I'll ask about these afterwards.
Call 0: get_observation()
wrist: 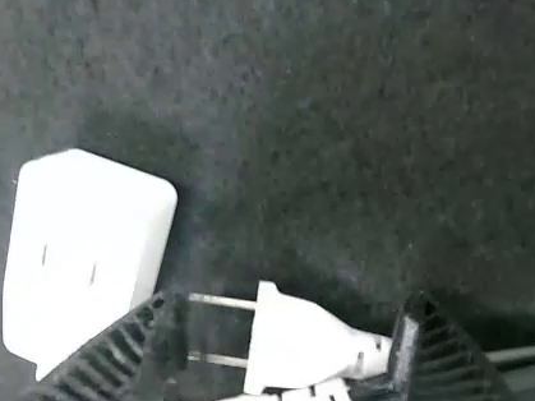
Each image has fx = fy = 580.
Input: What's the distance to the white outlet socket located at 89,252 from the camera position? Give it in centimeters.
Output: 12.2 cm
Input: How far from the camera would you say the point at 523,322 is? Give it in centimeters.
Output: 12.6 cm
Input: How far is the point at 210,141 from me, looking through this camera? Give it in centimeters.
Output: 13.0 cm
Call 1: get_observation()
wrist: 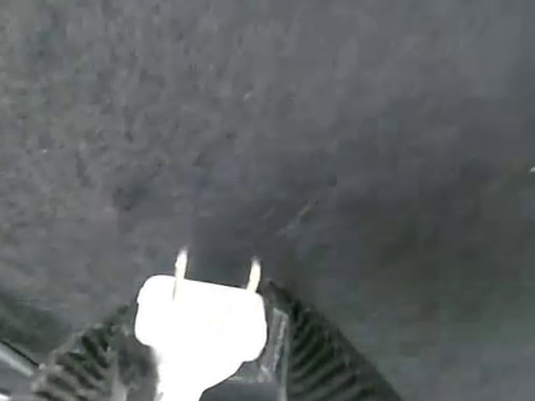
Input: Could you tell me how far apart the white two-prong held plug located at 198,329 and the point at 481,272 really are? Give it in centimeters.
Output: 6.6 cm
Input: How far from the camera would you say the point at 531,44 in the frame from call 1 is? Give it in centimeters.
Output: 11.2 cm
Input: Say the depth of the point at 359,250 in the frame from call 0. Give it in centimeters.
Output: 13.0 cm
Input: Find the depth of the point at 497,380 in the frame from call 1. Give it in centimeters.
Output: 14.9 cm
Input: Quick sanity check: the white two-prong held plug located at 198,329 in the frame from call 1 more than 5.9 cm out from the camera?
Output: Yes
